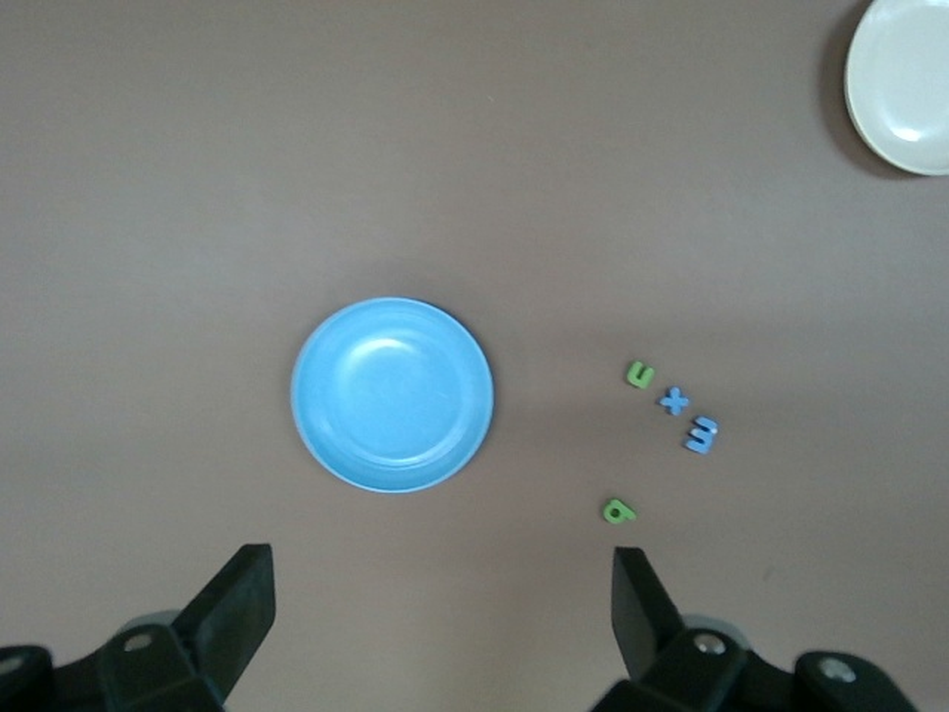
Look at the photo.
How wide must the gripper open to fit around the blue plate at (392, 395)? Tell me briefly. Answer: Something like 20.3 centimeters.
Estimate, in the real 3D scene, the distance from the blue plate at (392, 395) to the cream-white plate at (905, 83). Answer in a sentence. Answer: It's about 61.0 centimeters.
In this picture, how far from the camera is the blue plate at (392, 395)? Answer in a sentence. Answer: It's 59.7 centimeters away.
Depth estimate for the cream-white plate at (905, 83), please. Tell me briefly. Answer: Around 57.7 centimeters.
